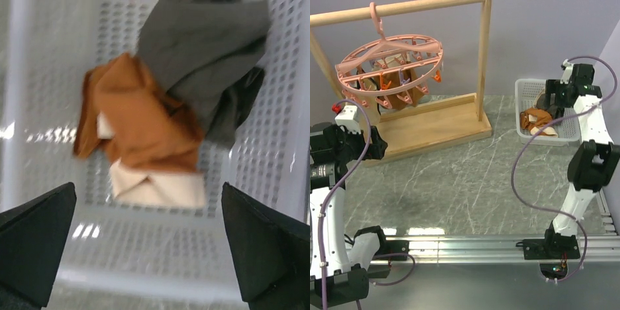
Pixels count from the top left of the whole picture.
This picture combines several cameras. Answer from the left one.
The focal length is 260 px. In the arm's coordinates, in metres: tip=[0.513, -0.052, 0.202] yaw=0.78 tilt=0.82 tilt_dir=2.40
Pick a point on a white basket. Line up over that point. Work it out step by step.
White basket: pixel (307, 132)
Where the gripper would land: (159, 167)
Offset right in the picture ~ 0.133 m
Offset up in the picture ~ 0.035 m
Picture right, in the arm's axes = (cos(yaw), sin(yaw)) = (cos(0.78), sin(0.78)) = (0.711, 0.703)
Picture up, in the arm's axes = (-sin(yaw), cos(yaw)) = (-0.703, 0.711)
Move = offset right * picture right + offset up * picture up = 0.133 * (0.711, 0.703) + 0.035 * (-0.703, 0.711) = (0.070, 0.118) m
Goal = tip + move = (0.513, -0.052) + (0.070, 0.118) = (0.583, 0.066) m
Distance to move = sqrt(0.070**2 + 0.118**2) = 0.137 m
Lined up before the move (within 0.02 m)? 0.137 >= 0.02, so no
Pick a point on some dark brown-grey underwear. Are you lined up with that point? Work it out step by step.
Dark brown-grey underwear: pixel (204, 53)
Where the gripper would land: (159, 167)
Offset right in the picture ~ 0.043 m
Offset up in the picture ~ 0.106 m
Picture right, in the arm's axes = (cos(yaw), sin(yaw)) = (cos(0.78), sin(0.78)) = (0.711, 0.703)
Picture up, in the arm's axes = (-sin(yaw), cos(yaw)) = (-0.703, 0.711)
Move = offset right * picture right + offset up * picture up = 0.043 * (0.711, 0.703) + 0.106 * (-0.703, 0.711) = (-0.044, 0.106) m
Goal = tip + move = (0.513, -0.052) + (-0.044, 0.106) = (0.469, 0.054) m
Distance to move = sqrt((-0.044)**2 + 0.106**2) = 0.115 m
Lined up (within 0.02 m)? 0.115 >= 0.02, so no
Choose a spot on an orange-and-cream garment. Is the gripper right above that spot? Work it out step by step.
Orange-and-cream garment: pixel (144, 133)
Where the gripper would land: (159, 167)
Offset right in the picture ~ -0.013 m
Offset up in the picture ~ 0.035 m
Picture right, in the arm's axes = (cos(yaw), sin(yaw)) = (cos(0.78), sin(0.78)) = (0.711, 0.703)
Picture up, in the arm's axes = (-sin(yaw), cos(yaw)) = (-0.703, 0.711)
Move = offset right * picture right + offset up * picture up = -0.013 * (0.711, 0.703) + 0.035 * (-0.703, 0.711) = (-0.034, 0.016) m
Goal = tip + move = (0.513, -0.052) + (-0.034, 0.016) = (0.479, -0.036) m
Distance to move = sqrt((-0.034)**2 + 0.016**2) = 0.038 m
Lined up (within 0.02 m)? 0.038 >= 0.02, so no
